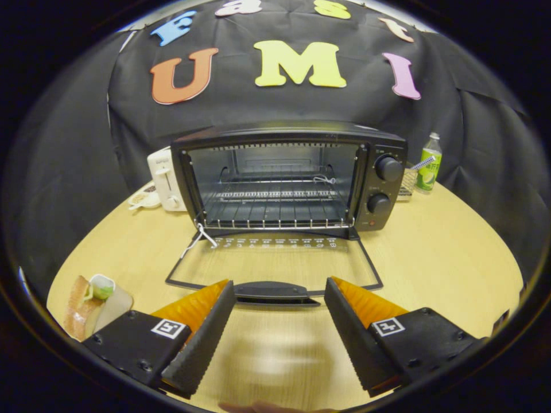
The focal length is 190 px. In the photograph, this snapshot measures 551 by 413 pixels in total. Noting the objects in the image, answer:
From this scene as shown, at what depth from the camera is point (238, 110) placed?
0.610 m

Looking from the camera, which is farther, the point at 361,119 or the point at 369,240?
the point at 361,119

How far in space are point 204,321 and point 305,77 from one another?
815 mm

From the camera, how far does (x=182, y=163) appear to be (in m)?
0.237

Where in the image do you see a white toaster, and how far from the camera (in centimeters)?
(166,178), 35.4 centimeters

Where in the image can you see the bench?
(441,258)

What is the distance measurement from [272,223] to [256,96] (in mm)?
588

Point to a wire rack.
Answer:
(277, 195)

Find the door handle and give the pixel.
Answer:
(275, 291)

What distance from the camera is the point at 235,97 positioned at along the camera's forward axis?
0.588 m

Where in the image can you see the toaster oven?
(290, 175)

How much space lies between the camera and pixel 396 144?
0.196 metres

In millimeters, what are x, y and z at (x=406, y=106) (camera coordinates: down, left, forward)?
(-521, -571, 563)

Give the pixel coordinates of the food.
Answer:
[90, 304]

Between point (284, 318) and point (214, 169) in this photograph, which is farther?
point (214, 169)

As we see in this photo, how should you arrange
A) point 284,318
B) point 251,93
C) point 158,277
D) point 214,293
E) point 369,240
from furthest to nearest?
point 251,93
point 369,240
point 158,277
point 284,318
point 214,293

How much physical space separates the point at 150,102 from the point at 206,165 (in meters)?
0.675

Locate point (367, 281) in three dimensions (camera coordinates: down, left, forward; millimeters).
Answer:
(116, -124, 215)

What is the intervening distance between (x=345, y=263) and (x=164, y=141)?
810 millimetres

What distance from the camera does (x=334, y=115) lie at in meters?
0.617

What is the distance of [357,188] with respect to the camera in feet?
0.808

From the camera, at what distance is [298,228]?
0.290m

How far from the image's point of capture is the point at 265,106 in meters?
0.606
